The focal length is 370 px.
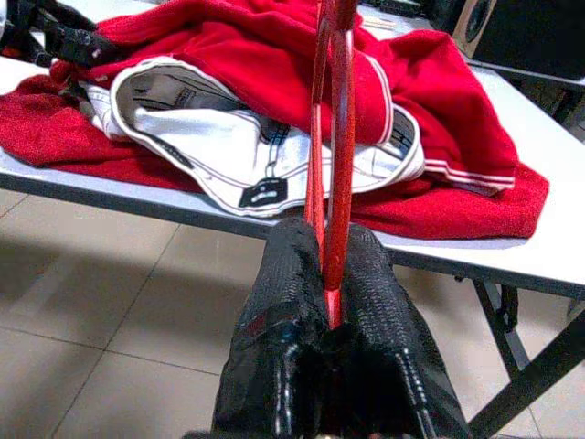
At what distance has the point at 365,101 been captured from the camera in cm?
25.2

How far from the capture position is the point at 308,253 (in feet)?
0.231

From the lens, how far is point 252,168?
289 millimetres

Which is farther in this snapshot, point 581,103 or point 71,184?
point 581,103

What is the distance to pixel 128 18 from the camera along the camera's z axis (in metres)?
0.327

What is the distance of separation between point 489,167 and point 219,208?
213 mm

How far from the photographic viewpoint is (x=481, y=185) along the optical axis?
30.1 centimetres

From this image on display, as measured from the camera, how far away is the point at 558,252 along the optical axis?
0.965 ft

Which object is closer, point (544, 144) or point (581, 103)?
point (544, 144)

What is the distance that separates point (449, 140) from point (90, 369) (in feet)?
3.021

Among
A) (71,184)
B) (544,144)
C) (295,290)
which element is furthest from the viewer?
(544,144)

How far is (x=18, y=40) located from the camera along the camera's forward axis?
11.05 inches

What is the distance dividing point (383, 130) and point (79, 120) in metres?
0.251

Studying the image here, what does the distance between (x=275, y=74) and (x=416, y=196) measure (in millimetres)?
142

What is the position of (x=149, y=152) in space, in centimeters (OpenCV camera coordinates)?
(-11.0, -4.8, 28.9)

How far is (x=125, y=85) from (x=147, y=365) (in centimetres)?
80.9

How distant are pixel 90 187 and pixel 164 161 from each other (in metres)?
0.055

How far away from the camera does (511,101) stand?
64.0 centimetres

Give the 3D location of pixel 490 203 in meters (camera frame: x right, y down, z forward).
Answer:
(0.156, -0.009, 0.290)

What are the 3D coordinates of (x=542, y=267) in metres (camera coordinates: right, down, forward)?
(0.189, 0.040, 0.277)

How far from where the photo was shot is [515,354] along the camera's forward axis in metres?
0.524

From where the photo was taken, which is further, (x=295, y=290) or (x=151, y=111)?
(x=151, y=111)

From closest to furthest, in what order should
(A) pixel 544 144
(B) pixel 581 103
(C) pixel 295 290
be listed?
(C) pixel 295 290 < (A) pixel 544 144 < (B) pixel 581 103
